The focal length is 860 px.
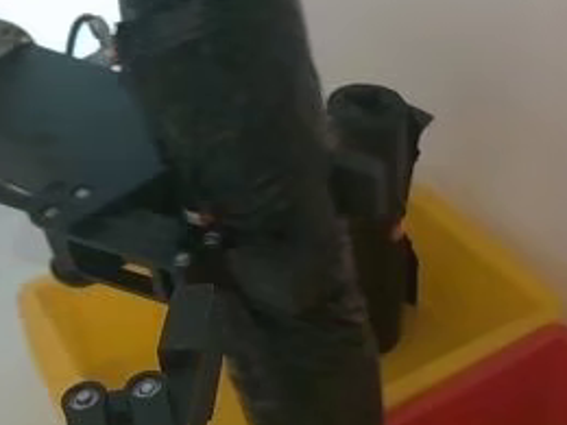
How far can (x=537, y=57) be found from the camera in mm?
444

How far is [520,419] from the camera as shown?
440 mm

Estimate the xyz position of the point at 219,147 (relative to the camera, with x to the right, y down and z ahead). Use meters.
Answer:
(-0.016, -0.017, 0.216)

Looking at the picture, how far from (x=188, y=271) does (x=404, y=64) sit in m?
0.365

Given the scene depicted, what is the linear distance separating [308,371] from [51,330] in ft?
0.751

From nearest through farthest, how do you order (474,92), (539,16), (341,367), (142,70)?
(142,70) → (341,367) → (539,16) → (474,92)

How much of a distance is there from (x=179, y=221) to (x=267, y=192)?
2.7cm

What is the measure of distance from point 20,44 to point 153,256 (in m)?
0.128

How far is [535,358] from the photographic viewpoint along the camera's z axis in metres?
0.422

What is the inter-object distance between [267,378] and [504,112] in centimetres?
28.1

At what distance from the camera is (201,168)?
22.1 centimetres

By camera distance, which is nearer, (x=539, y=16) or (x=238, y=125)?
(x=238, y=125)

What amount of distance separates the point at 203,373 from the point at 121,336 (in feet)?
1.232

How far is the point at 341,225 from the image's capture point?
25.0 cm

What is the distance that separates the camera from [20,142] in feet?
0.903

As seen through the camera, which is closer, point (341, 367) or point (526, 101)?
point (341, 367)

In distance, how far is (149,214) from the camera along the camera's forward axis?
0.781ft

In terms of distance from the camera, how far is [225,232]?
23.1 cm

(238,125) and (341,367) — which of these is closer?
(238,125)

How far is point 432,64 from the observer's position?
52.8cm

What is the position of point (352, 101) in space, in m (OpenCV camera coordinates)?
(0.036, -0.059, 0.447)

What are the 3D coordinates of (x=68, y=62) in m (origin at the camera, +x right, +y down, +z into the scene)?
(-0.074, -0.053, 0.304)

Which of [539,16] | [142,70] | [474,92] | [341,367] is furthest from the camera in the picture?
[474,92]
